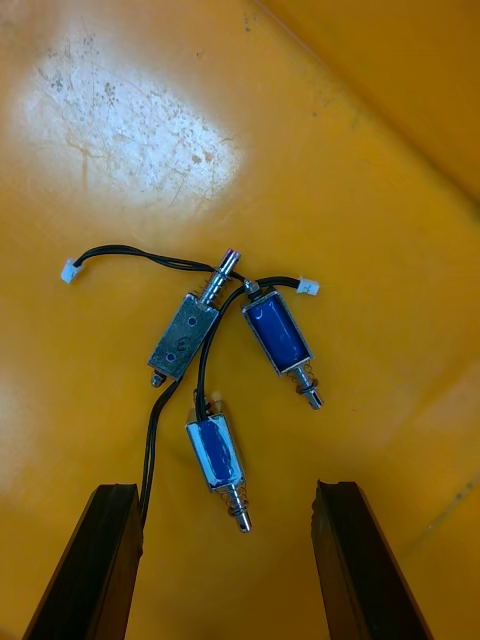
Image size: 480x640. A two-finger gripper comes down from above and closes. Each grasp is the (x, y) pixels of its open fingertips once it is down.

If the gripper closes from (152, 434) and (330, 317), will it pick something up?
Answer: Yes

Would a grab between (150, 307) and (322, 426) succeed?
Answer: Yes

